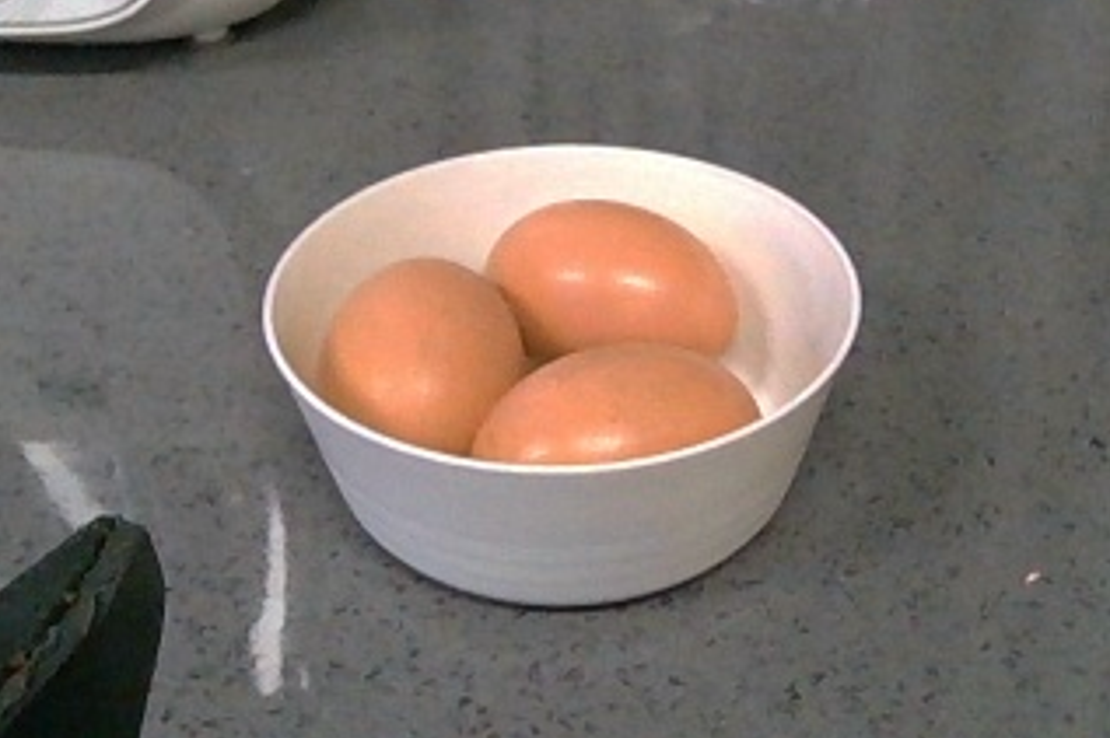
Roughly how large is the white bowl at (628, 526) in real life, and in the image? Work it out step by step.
Physical span ≈ 10.7 cm
Edges: (285, 375), (831, 375)
Span in pixels = 831 - 285 = 546 px
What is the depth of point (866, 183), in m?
0.413
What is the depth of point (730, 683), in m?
0.248
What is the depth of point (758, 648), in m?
0.255
